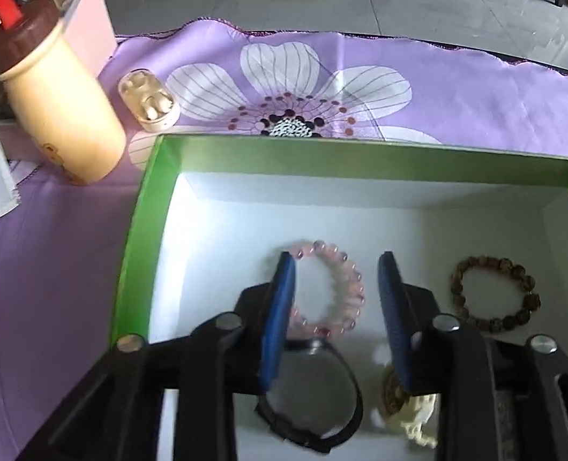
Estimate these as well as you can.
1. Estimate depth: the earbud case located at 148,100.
24.6 centimeters
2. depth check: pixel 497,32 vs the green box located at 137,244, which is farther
Pixel 497,32
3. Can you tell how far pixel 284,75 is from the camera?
27.3 centimeters
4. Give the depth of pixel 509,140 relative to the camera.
24.0 centimeters
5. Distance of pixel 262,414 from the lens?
15.6 centimeters
